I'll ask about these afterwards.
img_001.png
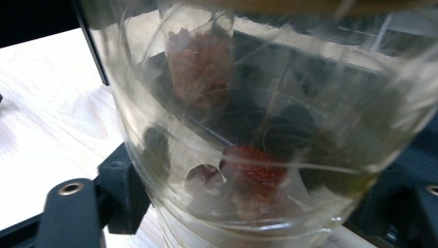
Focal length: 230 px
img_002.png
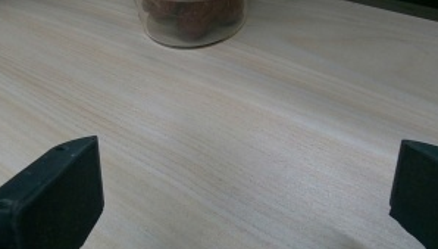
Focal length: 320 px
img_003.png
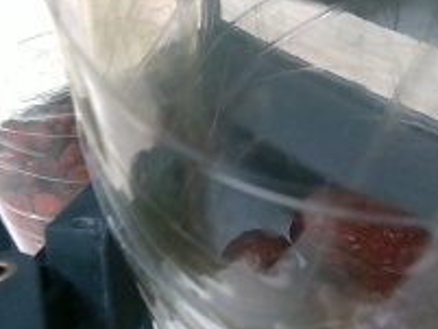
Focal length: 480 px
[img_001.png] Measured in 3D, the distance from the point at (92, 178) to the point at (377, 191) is one hundred seventy-eight millimetres.
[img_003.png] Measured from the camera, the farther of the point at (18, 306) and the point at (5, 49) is the point at (5, 49).
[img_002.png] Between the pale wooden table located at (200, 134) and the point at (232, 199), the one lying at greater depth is the pale wooden table located at (200, 134).
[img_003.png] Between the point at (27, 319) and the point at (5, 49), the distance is seventy-two millimetres.
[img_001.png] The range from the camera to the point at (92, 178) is one hundred seventy millimetres.
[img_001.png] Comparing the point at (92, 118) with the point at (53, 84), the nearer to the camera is the point at (92, 118).
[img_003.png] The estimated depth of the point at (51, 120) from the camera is one hundred six millimetres.
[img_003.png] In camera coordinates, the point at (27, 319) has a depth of sixty millimetres.
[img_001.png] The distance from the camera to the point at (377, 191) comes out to sixty-seven millimetres.
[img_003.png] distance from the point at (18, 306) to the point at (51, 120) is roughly fifty-three millimetres
